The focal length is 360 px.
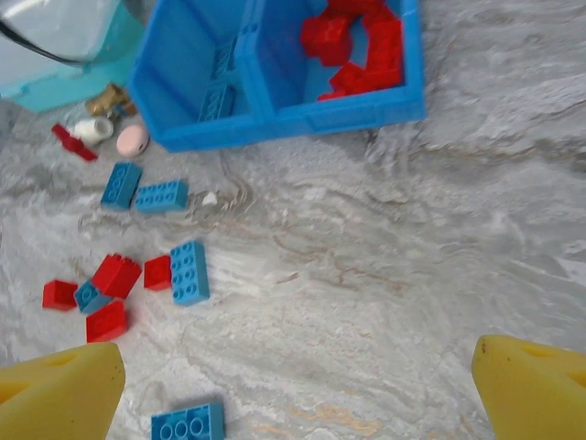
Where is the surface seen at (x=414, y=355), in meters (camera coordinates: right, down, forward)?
(0.095, 0.107, 0.282)

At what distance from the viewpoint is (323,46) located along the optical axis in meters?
0.404

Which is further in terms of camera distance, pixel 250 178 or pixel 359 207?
pixel 250 178

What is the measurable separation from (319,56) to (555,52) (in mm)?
235

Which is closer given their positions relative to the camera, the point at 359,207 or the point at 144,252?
the point at 359,207

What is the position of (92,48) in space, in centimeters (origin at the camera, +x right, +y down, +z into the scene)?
(-30.6, -26.0, 53.5)

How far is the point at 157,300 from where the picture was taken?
1.315 ft

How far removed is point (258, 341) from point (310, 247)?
10.1 centimetres

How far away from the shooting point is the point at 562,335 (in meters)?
0.250

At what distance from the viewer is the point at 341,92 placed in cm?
36.8

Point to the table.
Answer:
(394, 257)

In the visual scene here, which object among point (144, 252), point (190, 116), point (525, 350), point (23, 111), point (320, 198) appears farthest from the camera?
point (23, 111)

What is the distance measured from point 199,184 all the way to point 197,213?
0.039 m

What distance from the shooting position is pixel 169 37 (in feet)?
1.438

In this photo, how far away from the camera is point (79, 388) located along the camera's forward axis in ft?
0.249

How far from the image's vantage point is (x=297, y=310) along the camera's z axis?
333mm

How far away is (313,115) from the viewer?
0.348 metres

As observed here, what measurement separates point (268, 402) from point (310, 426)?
0.042m
